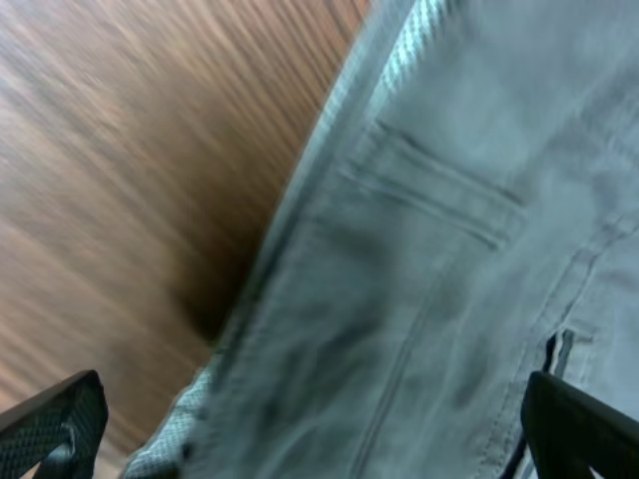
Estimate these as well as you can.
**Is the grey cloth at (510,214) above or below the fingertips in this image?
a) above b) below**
a) above

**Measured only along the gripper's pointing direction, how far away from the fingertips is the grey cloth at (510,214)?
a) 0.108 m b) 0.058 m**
b) 0.058 m

